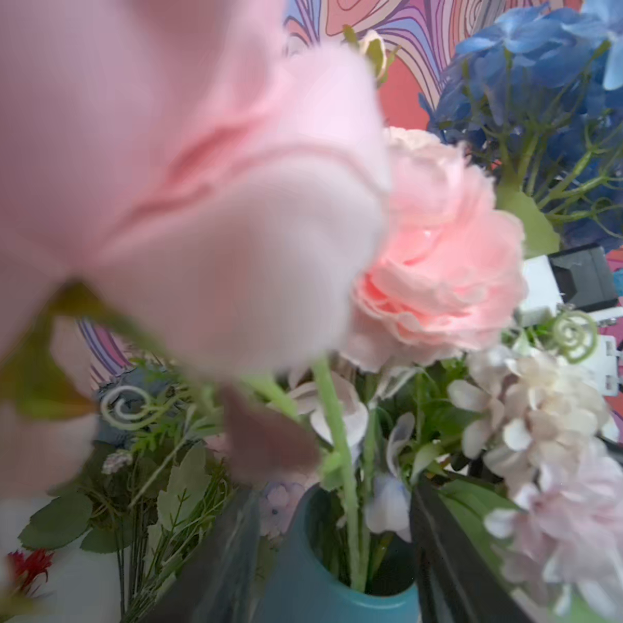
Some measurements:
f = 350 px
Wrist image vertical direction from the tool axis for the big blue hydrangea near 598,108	up
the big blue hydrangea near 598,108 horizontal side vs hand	right
